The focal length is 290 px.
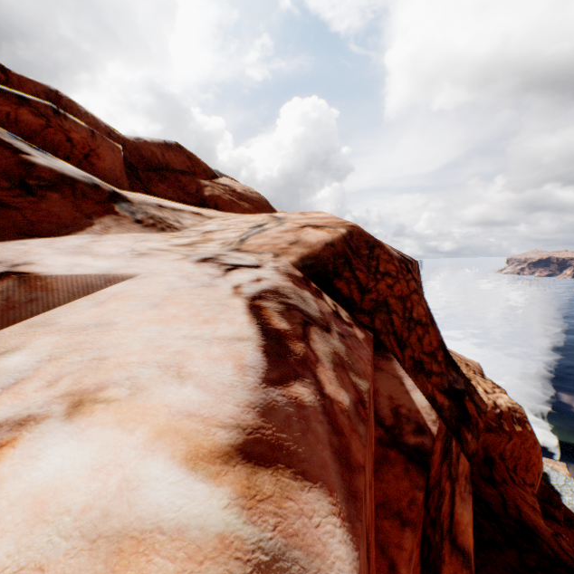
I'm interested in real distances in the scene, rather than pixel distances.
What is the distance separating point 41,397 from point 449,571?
5.38 meters

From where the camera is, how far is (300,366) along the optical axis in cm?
265

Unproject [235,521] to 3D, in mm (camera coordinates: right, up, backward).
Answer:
(-250, -1143, -1411)

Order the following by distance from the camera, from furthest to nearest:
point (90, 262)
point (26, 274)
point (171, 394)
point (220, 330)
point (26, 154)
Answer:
point (26, 154)
point (90, 262)
point (26, 274)
point (220, 330)
point (171, 394)

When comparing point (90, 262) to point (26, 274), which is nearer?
point (26, 274)

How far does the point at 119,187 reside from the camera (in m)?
12.3

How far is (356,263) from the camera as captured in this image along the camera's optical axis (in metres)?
6.56

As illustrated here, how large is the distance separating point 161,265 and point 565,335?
3745 inches

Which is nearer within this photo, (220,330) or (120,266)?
(220,330)

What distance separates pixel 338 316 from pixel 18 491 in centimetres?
399

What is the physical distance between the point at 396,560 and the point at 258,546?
7.81 feet

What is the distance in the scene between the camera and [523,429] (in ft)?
39.3

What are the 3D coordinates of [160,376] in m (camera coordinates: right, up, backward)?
(-1.00, -0.70, -2.28)

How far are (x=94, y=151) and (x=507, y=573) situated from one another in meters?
18.5

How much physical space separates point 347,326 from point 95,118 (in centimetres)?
1764

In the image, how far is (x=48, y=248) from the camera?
514 cm

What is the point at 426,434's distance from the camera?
12.9ft

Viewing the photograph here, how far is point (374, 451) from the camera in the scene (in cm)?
359

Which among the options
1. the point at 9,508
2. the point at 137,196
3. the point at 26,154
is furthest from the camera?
the point at 137,196

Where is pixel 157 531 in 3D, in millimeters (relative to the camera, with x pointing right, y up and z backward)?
(-588, -1117, -1318)

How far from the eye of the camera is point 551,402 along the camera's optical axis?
41320 mm

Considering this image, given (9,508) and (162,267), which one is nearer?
(9,508)

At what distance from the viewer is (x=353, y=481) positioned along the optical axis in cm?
181
